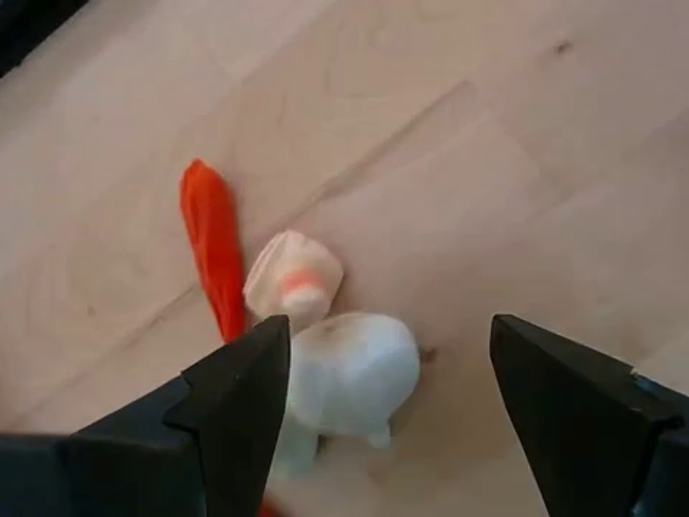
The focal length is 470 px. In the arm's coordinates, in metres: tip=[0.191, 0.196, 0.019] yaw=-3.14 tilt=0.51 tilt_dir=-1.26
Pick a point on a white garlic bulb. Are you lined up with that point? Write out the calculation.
White garlic bulb: at (352, 376)
Going straight down, the gripper lands at: (396, 342)
Gap right in the picture ≈ -0.011 m
Gap up in the picture ≈ -0.009 m
Picture right, in the arm's axes = (cos(yaw), sin(yaw)) = (cos(-3.14), sin(-3.14)) = (-1.000, -0.002)
Picture up, in the arm's axes = (-sin(yaw), cos(yaw)) = (0.002, -1.000)
Move = gap right × picture right + gap up × picture up = -0.011 × (-1.000, -0.002) + (-0.009) × (0.002, -1.000) = (0.011, 0.009) m
Target = tip + move = (0.191, 0.196) + (0.011, 0.009) = (0.202, 0.205) m
Length of the move = √(0.011² + 0.009²) = 0.014 m
Lined up (within 0.02 m)? 0.014 < 0.02, so yes
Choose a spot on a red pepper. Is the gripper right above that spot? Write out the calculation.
Red pepper: at (214, 240)
Going straight down, the gripper lands at: (396, 342)
Gap right in the picture ≈ -0.056 m
Gap up in the picture ≈ 0.031 m
Picture right, in the arm's axes = (cos(yaw), sin(yaw)) = (cos(-3.14), sin(-3.14)) = (-1.000, -0.002)
Picture up, in the arm's axes = (-sin(yaw), cos(yaw)) = (0.002, -1.000)
Move = gap right × picture right + gap up × picture up = -0.056 × (-1.000, -0.002) + 0.031 × (0.002, -1.000) = (0.056, -0.031) m
Target = tip + move = (0.191, 0.196) + (0.056, -0.031) = (0.247, 0.165) m
Length of the move = √(0.056² + (-0.031)²) = 0.064 m
Lined up (within 0.02 m)? 0.064 ≥ 0.02, so no
